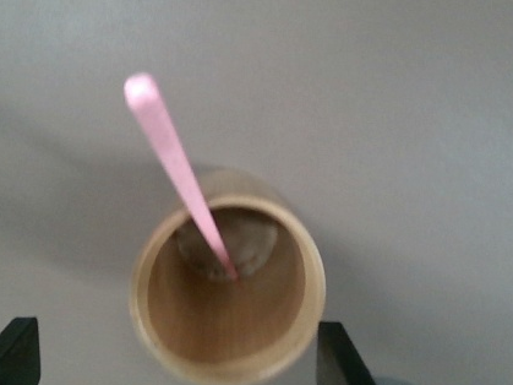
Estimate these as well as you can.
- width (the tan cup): 8.0cm
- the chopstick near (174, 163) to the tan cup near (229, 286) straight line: 18.6cm
